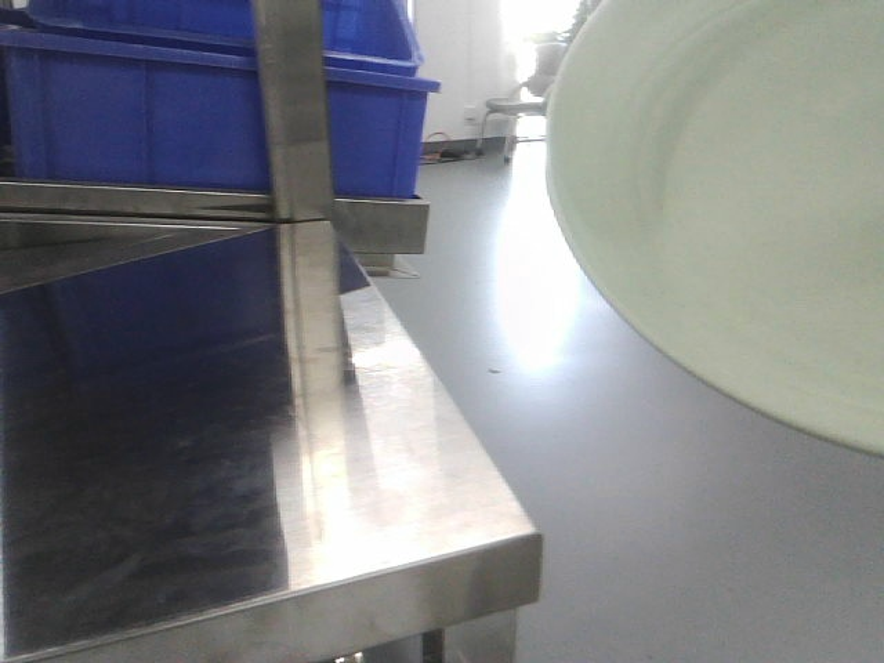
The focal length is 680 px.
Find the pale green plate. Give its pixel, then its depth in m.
(698, 151), 0.241 m
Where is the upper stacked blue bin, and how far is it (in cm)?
(352, 31), 109.8 cm
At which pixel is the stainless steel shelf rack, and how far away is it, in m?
(71, 229), 0.717 m
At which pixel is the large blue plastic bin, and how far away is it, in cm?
(73, 107), 73.2 cm
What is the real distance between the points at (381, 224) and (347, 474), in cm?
56.3
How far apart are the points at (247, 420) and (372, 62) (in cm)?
58.0
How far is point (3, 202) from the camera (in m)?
0.703
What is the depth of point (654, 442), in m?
1.714
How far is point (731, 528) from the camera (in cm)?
141.1
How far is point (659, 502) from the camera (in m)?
1.506
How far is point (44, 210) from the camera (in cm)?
72.1
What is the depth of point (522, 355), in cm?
218.3
